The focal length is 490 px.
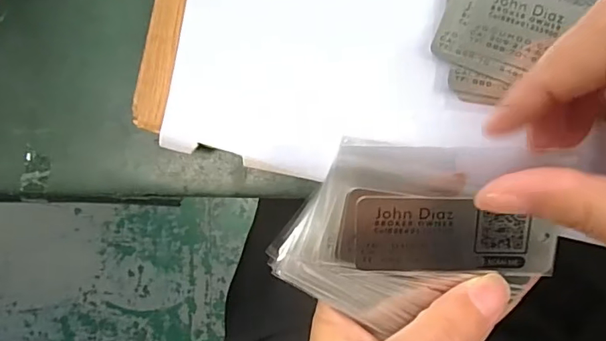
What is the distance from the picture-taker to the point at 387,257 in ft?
0.57

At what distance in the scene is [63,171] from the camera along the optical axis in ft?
0.74

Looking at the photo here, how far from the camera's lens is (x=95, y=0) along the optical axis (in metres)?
0.22

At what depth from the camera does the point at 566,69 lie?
140mm

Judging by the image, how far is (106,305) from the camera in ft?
3.32

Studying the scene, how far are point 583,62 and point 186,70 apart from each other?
143mm

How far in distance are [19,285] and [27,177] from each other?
3.090 ft

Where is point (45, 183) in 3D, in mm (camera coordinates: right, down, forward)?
(-118, 6, 227)

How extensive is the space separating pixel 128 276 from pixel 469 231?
37.08 inches

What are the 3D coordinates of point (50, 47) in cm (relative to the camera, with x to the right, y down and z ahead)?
(-11.5, -5.6, 22.7)

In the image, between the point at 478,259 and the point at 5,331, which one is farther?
the point at 5,331

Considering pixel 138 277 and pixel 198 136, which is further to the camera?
pixel 138 277

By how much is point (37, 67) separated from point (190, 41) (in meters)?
0.08

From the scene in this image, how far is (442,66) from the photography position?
0.19m

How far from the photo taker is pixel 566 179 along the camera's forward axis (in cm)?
14.2

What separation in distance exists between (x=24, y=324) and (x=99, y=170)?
3.285ft

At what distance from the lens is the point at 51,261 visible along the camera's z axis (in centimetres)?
101.2

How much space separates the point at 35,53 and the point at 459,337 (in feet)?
0.71

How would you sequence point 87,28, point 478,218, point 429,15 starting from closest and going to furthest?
point 478,218, point 429,15, point 87,28

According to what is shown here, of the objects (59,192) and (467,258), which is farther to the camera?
(59,192)

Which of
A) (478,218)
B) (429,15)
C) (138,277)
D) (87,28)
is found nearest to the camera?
(478,218)

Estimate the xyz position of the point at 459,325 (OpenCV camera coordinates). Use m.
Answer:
(0.052, 0.051, 0.163)

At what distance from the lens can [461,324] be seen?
0.16 m
